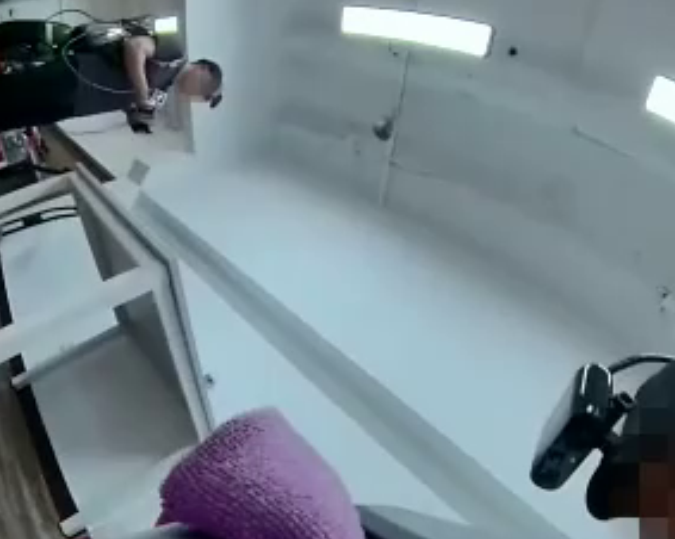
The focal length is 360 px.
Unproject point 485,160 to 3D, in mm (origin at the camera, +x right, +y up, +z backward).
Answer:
(1061, 799, -2549)

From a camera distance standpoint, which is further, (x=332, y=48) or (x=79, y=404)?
(x=332, y=48)

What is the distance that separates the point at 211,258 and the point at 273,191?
40.30 inches

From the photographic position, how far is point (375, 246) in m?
2.530

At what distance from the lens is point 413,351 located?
5.702 ft

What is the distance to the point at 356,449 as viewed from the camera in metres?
1.394

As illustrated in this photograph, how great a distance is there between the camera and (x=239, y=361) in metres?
1.715

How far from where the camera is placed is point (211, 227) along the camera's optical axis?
8.228 feet

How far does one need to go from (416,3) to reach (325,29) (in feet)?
2.801

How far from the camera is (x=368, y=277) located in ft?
7.260

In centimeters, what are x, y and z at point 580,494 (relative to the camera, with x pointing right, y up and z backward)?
(102.7, -87.8, -116.2)

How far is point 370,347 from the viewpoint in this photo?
172.8 centimetres

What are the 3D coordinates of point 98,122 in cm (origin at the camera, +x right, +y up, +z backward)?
(-280.3, 187.0, -379.0)

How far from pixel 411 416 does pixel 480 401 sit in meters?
0.345

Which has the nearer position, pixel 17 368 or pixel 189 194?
pixel 17 368

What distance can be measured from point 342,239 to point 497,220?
1102 millimetres

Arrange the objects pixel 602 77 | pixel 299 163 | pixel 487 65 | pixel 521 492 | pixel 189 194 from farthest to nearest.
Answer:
pixel 299 163
pixel 189 194
pixel 487 65
pixel 602 77
pixel 521 492

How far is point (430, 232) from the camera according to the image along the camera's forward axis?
2.814m

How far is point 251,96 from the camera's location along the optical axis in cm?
347.8

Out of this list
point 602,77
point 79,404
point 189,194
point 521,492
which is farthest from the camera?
point 189,194

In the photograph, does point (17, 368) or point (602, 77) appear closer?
point (17, 368)

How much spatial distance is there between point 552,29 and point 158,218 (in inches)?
124.26

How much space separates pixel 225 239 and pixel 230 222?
23.3 cm
